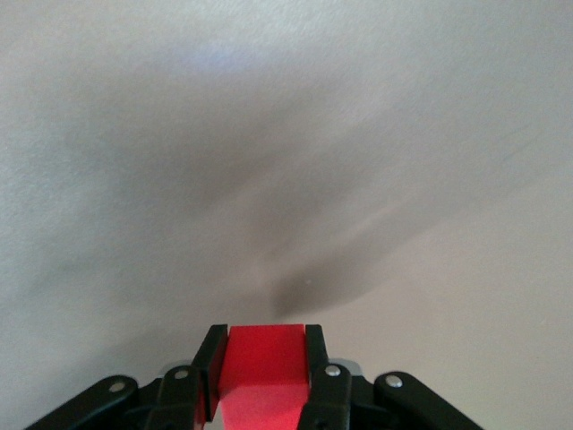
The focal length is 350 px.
The estimated depth of the red cube @ (x=261, y=365) from the camera is 14 cm.
Of the pair the point at (x=523, y=320) and the point at (x=99, y=109), the one farther out is the point at (x=523, y=320).
The point at (x=201, y=107) has a depth from the camera of 15 cm.
The point at (x=518, y=401) has a depth from the camera of 28 cm.
